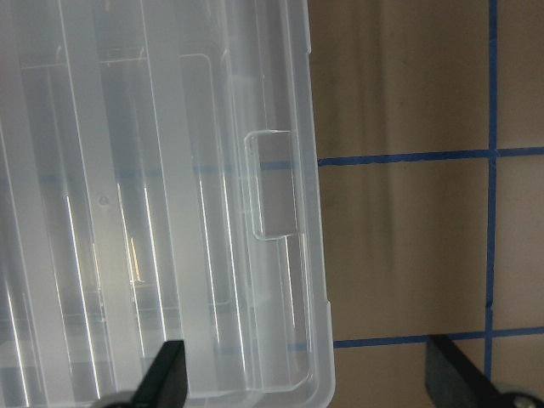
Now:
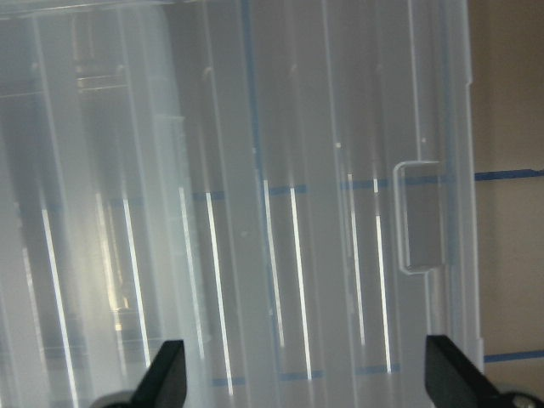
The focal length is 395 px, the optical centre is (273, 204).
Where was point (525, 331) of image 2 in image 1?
out of view
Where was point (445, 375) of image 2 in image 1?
on the gripper
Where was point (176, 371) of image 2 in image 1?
on the gripper
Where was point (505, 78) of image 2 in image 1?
out of view
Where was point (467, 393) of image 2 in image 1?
on the gripper
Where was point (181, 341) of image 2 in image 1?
on the gripper
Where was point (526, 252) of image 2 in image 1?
out of view
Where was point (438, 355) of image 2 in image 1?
on the gripper
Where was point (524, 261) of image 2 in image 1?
out of view
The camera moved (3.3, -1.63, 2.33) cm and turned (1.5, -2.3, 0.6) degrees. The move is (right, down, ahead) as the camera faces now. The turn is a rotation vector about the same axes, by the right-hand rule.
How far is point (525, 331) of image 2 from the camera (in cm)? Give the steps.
Same point in image 1: out of view, so can't triangulate
Depth ≈ 51.1 cm
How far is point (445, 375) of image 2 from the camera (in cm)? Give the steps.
Same point in image 1: it moves with the camera, so can't triangulate
Depth ≈ 12.8 cm
